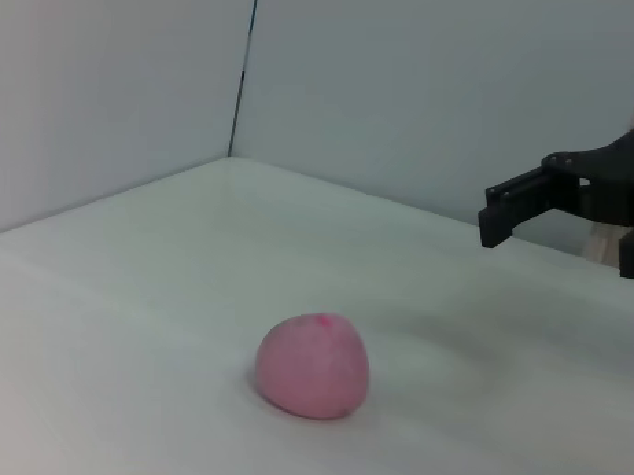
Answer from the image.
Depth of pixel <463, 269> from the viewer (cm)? 73 centimetres
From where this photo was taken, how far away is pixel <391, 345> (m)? 0.56 metres
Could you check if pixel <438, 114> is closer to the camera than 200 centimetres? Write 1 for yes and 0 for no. 1
